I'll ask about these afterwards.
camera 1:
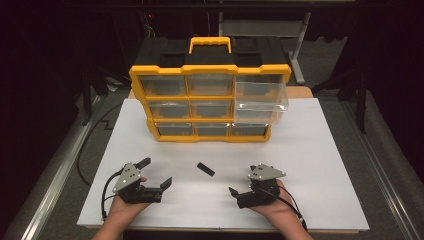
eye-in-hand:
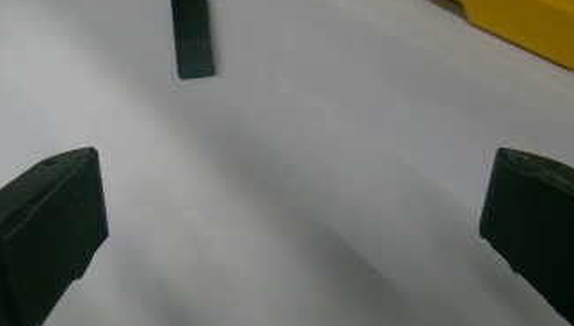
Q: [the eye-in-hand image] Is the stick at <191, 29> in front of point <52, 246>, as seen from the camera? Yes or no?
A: No
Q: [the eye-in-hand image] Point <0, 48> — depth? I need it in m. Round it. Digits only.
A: 0.17
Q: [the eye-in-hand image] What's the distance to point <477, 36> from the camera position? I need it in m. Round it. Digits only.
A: 0.19
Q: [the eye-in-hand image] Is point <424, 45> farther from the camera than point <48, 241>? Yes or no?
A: Yes
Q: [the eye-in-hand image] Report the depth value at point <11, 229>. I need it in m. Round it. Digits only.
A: 0.05
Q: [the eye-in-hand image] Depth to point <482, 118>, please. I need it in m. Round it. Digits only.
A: 0.16
